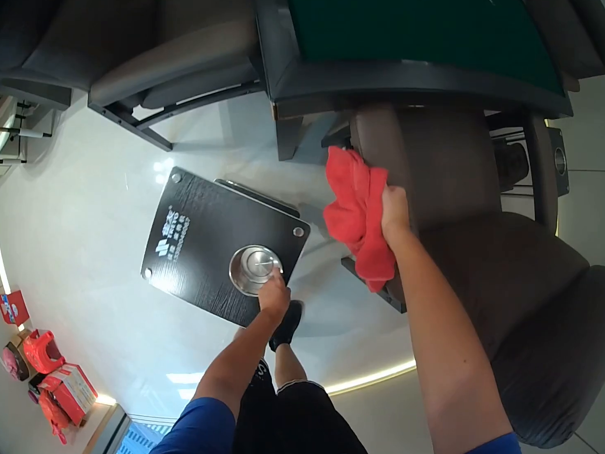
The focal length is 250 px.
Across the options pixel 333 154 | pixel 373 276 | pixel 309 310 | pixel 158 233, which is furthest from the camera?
pixel 309 310

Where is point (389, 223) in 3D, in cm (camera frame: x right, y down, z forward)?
(13.0, -0.6, 36.4)

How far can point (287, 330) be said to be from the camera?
1.125 meters

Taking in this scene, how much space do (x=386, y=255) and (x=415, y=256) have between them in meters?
0.079

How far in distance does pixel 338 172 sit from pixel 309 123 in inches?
28.91

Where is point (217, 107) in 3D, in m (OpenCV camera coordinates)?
(-0.406, -0.559, 1.043)

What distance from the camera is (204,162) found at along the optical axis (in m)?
1.089

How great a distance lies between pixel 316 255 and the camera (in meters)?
1.214

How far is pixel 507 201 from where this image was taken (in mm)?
684

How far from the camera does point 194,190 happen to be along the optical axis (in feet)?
1.934

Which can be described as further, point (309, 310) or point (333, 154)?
point (309, 310)

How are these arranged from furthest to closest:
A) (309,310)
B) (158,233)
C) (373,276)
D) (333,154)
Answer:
1. (309,310)
2. (158,233)
3. (333,154)
4. (373,276)

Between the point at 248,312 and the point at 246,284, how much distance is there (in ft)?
0.284

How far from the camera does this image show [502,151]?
91.6 cm

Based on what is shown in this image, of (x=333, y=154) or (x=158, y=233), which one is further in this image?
(x=158, y=233)

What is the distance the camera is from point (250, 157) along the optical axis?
1117 mm

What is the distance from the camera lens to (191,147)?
106.8cm

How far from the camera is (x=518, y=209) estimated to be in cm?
66.6

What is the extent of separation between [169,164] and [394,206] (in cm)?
105.4

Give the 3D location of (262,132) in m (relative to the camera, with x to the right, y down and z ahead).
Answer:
(-0.184, -0.431, 1.088)

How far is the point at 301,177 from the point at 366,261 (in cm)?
79.2

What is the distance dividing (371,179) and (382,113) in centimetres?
15.4
